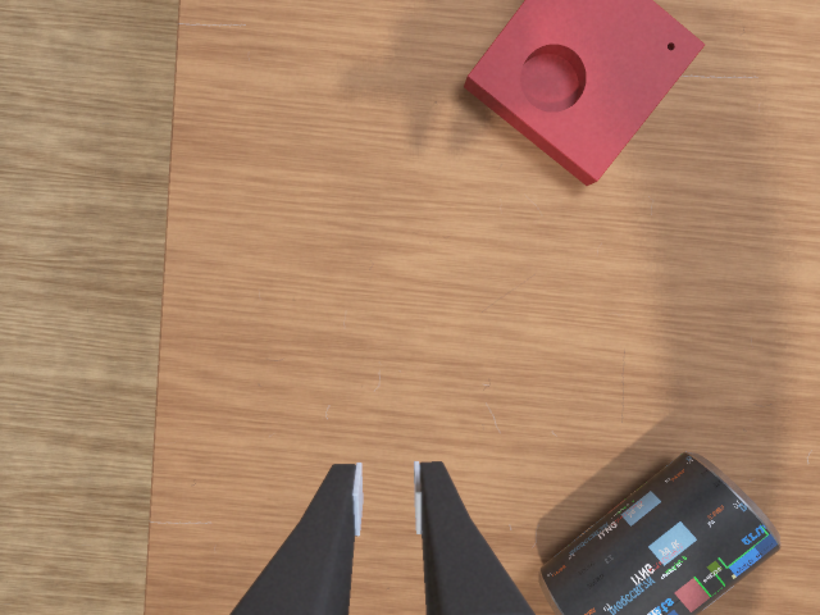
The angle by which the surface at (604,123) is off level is 0°.
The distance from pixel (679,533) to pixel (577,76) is 26.4 centimeters.
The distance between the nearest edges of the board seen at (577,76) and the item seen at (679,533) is 16.8 centimeters.
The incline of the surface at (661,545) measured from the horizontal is 41°.
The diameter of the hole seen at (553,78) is 3.8 centimeters.
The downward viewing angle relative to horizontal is 85°.
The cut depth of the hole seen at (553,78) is 1.4 centimeters.
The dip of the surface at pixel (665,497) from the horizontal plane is 72°.
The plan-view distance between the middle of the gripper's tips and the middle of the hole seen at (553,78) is 18.4 centimeters.
